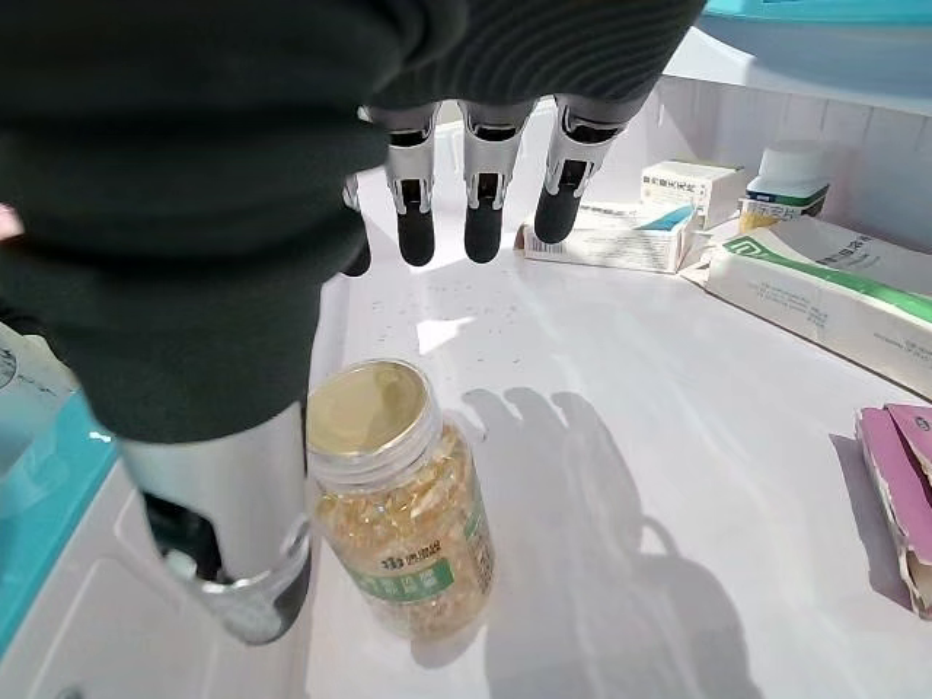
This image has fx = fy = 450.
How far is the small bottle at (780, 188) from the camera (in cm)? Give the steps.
True size ~ 5.1 cm
Edge pixels: (771, 147), (788, 219)
Size in the image = sqrt((788 - 771)**2 + (219 - 147)**2) = 74 px
Distance = focal length * true size / size in the image = 450 * 5.1 / 74 = 31.0 cm
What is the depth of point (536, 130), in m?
0.388
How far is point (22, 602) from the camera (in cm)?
8.1
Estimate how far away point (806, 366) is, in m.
0.238
